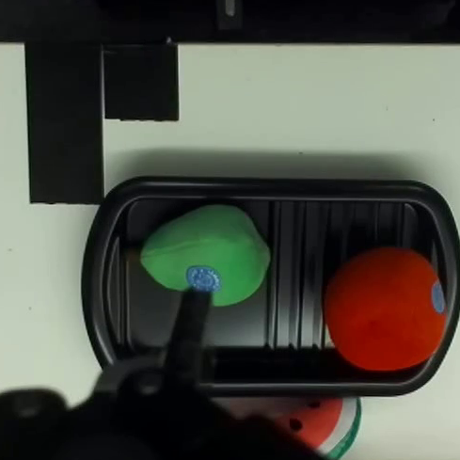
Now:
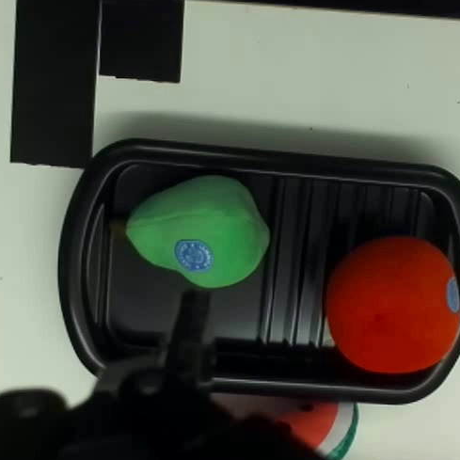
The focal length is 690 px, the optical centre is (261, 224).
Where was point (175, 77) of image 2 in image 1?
[174, 116]
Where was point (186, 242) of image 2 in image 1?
[196, 268]
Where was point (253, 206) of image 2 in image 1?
[253, 230]
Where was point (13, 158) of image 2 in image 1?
[33, 199]
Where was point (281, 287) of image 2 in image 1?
[284, 299]
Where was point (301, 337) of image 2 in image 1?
[305, 341]
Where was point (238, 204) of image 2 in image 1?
[240, 230]
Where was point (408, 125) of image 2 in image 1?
[389, 144]
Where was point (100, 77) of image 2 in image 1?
[106, 121]
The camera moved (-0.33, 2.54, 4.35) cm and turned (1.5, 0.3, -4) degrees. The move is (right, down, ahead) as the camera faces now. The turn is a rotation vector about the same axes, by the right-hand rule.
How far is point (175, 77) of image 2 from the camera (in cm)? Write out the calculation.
In image 1: (174, 116)
Lens distortion: small
Corrected for the turn = (174, 116) rotated by (-1.5, -0.3, 4) degrees = (178, 128)
Disparity in y = 128 - 77 = 51 px
Pixels from centre = 128 - 224 = -96 px
Depth = (focal length * move down - pixels from centre * move ahead) / disparity = (690 * 2.54 - (-96) * 4.35) / 51 = (1752.6 - (-417.6)) / 51 = 2170.2 / 51 = 42.6 cm
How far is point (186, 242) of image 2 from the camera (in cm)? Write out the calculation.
In image 1: (196, 268)
Lens distortion: small
Corrected for the turn = (196, 268) rotated by (-1.5, -0.3, 4) degrees = (189, 281)
Disparity in y = 281 - 242 = 39 px
Pixels from centre = 281 - 224 = 57 px
Depth = (focal length * move down - pixels from centre * move ahead) / disparity = (690 * 2.54 - 57 * 4.35) / 39 = (1752.6 - 247.95) / 39 = 1504.65 / 39 = 38.6 cm
